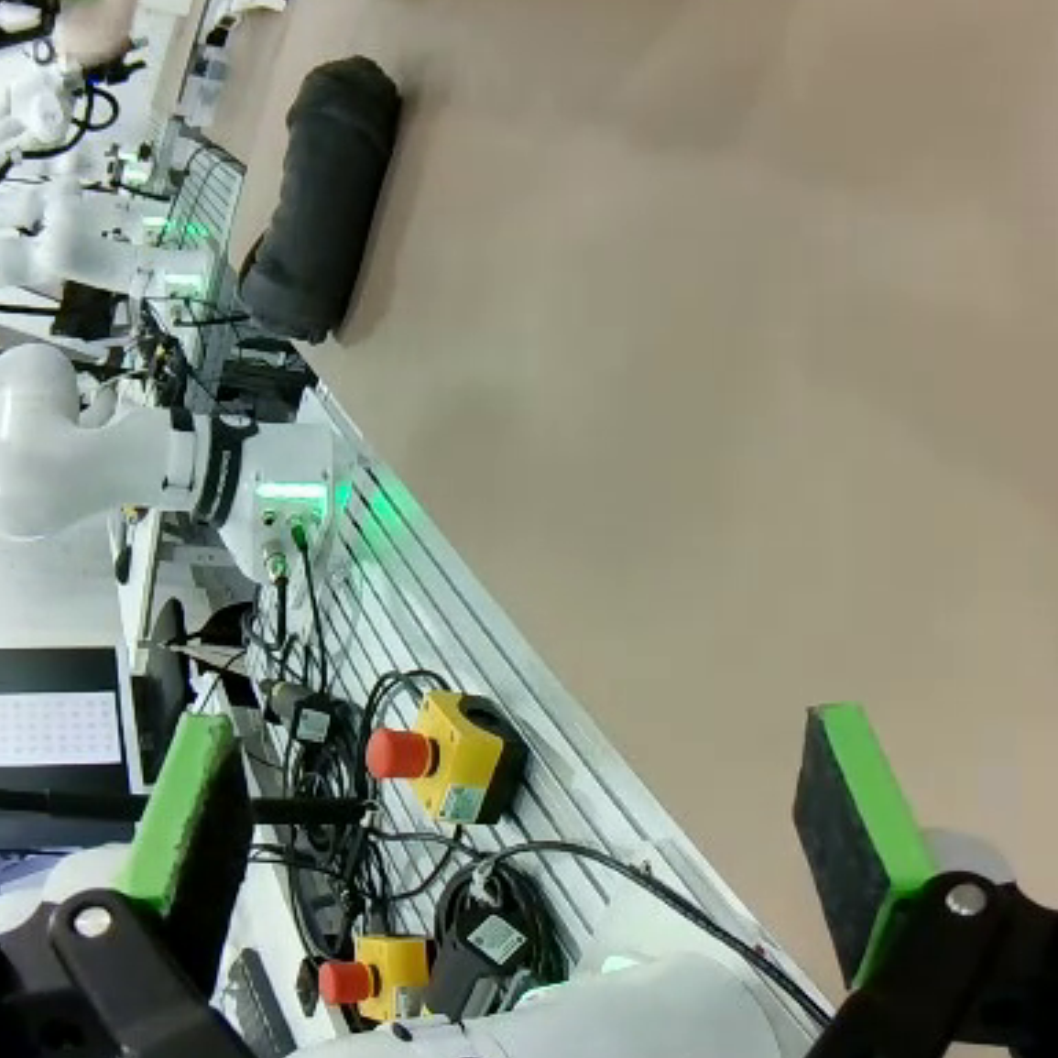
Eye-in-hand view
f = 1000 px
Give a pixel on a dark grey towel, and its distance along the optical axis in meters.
column 322, row 185, 0.68 m
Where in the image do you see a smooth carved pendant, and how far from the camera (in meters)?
This image doesn't seem to have a smooth carved pendant in it.
